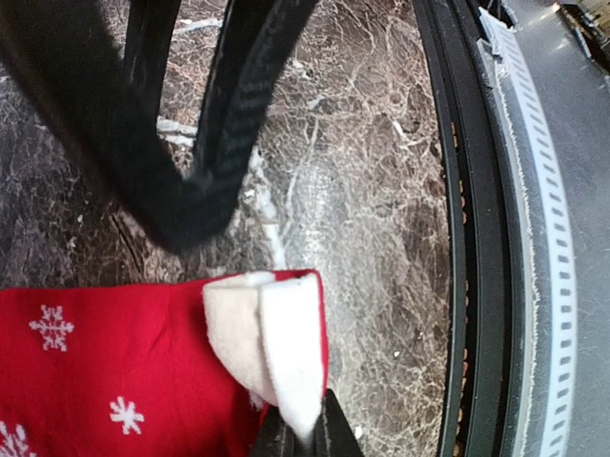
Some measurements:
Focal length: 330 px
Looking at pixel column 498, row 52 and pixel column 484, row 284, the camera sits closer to pixel column 484, row 284.
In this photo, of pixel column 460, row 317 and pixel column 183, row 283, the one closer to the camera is pixel column 183, row 283.
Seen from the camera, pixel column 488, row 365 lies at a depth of 13.0cm.
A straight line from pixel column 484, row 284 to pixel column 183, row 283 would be 13.4cm long.
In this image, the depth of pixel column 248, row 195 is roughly 11.5cm.
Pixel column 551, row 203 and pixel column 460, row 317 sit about 12.0cm from each other.
